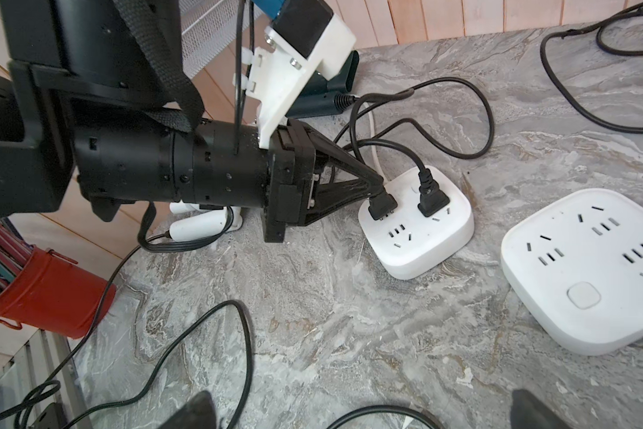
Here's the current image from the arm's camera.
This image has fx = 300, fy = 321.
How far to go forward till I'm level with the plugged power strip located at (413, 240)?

About 0.182 m.

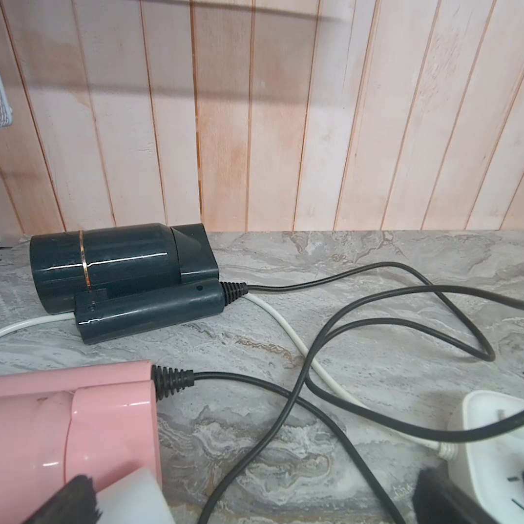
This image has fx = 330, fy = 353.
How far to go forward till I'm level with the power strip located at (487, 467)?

About 0.060 m.

